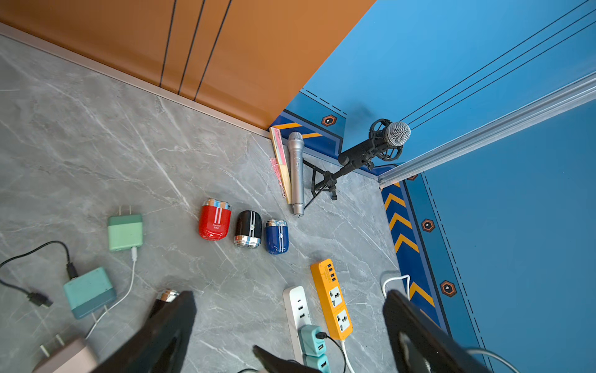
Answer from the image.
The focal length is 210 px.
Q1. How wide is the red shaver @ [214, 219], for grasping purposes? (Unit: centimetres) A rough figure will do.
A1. 5cm

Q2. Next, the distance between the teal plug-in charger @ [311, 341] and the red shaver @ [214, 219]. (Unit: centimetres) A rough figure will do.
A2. 27cm

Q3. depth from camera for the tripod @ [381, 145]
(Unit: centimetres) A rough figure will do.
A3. 49cm

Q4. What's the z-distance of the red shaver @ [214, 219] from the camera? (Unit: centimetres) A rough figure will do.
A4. 38cm

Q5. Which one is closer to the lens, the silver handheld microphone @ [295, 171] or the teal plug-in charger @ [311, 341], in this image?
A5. the teal plug-in charger

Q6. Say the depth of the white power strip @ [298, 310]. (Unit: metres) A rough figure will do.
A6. 0.43m

